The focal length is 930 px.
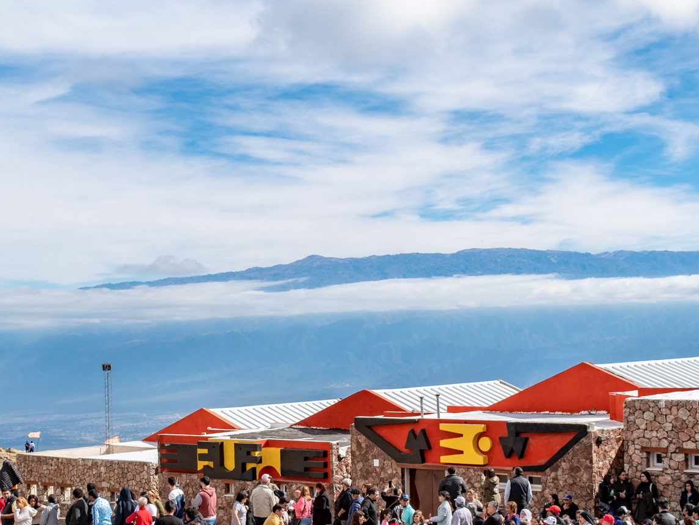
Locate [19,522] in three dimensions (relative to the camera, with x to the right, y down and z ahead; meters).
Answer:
(-5.93, 4.68, 16.08)

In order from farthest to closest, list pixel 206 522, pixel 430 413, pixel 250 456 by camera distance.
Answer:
pixel 430 413 > pixel 250 456 > pixel 206 522

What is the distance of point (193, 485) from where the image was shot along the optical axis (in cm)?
2682

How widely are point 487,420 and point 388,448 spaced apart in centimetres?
297

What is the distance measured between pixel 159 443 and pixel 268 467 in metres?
4.15

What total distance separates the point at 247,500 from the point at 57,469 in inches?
530

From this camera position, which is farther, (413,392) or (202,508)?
(413,392)

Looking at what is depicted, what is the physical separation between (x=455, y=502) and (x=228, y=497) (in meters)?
11.2

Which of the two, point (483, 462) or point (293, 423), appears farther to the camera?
point (293, 423)

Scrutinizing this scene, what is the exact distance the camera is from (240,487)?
25811mm

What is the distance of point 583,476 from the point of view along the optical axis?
21.6 m

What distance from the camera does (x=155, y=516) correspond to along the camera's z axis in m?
17.2

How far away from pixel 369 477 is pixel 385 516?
26.8ft

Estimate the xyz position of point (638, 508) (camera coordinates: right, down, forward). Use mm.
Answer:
(5975, 5118, 19585)

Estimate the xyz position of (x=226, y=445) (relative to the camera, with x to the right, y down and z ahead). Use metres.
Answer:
(-3.50, 5.21, 25.97)

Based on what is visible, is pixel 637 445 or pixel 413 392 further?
pixel 413 392

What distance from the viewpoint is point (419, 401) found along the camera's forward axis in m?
32.1

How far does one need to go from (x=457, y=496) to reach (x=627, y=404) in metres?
6.55

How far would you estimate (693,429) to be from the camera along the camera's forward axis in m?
21.0

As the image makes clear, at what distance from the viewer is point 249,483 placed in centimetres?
2542

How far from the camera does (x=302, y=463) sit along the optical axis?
967 inches

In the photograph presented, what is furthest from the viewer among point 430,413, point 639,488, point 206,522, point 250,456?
point 430,413

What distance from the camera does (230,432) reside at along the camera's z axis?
30987 millimetres
